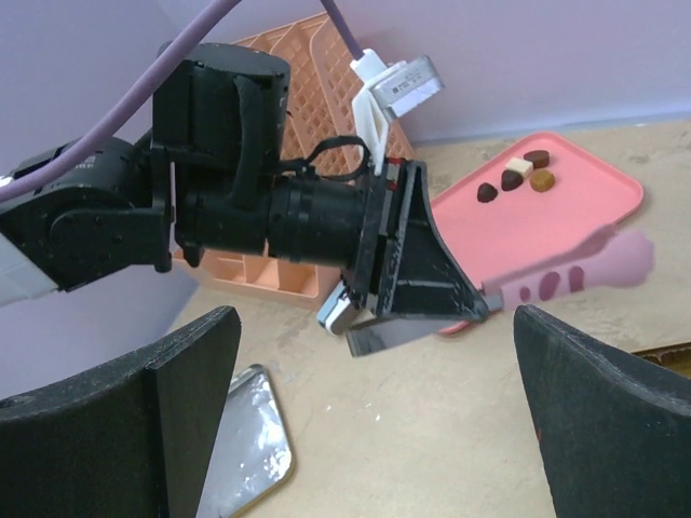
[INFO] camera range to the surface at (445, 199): 69.5 cm
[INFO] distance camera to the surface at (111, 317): 84.1 cm
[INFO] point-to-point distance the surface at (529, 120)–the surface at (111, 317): 77.1 cm
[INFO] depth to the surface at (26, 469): 6.3 cm
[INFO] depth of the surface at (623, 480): 7.9 cm
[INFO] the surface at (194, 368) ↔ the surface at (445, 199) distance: 61.9 cm
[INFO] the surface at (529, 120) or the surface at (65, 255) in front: the surface at (65, 255)
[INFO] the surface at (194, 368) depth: 11.6 cm
